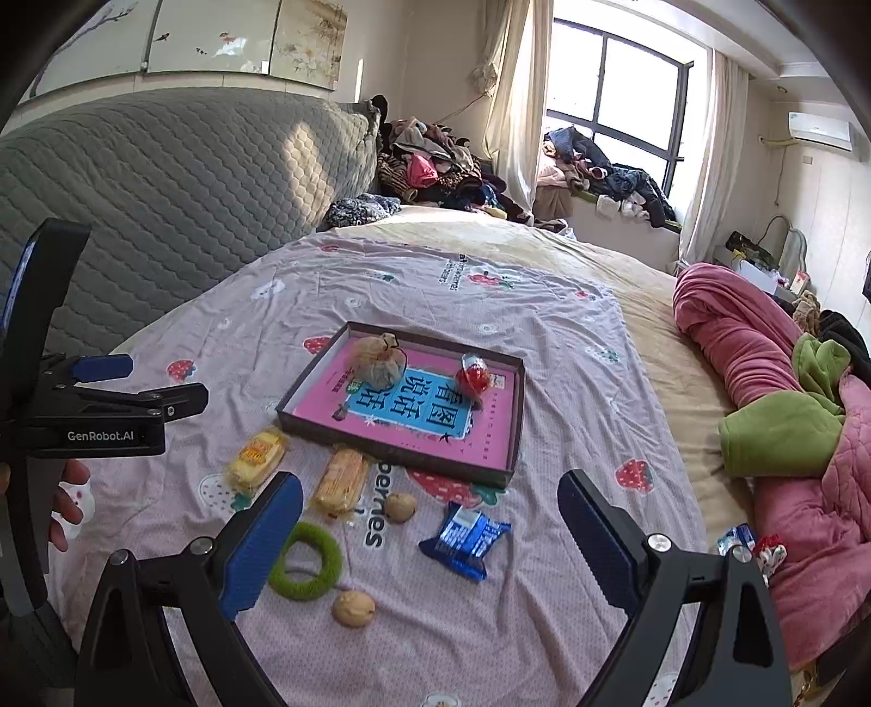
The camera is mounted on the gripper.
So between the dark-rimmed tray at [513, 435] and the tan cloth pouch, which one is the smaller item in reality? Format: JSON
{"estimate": "tan cloth pouch"}

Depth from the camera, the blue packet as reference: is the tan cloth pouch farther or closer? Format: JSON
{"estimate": "farther"}

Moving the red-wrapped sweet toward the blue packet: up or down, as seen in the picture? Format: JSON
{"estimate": "down"}

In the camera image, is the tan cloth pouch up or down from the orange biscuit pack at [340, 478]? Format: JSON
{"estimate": "up"}

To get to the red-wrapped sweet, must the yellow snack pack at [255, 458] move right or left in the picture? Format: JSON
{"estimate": "right"}

